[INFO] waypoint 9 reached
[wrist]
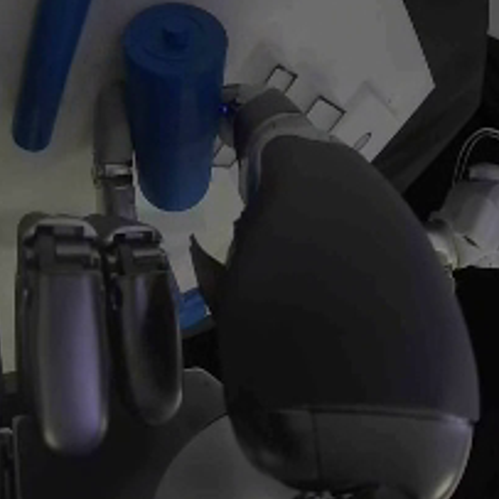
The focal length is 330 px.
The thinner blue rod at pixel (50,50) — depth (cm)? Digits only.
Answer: 7.5
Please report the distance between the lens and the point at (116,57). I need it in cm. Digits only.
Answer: 10.4
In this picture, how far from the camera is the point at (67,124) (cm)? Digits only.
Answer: 11.2
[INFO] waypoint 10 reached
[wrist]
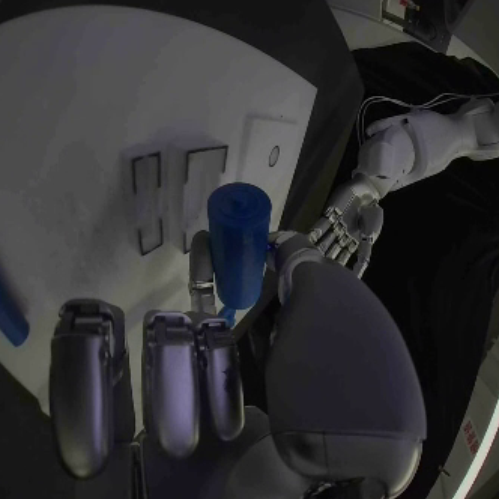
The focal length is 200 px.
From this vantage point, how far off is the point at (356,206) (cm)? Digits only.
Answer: 33.1
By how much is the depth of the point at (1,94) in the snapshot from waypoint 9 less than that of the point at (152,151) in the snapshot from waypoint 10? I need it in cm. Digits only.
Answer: 2.6
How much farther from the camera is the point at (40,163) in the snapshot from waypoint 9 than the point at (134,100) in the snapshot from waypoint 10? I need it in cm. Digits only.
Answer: 2.8
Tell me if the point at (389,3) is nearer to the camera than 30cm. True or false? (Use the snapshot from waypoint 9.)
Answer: True.
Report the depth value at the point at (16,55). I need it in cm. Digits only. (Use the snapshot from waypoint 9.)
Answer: 8.0
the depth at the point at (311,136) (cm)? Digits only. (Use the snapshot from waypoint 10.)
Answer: 31.7
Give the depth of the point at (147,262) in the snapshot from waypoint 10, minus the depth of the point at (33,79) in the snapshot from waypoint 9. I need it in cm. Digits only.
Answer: 6.4
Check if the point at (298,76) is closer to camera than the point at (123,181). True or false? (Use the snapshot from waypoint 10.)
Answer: False.
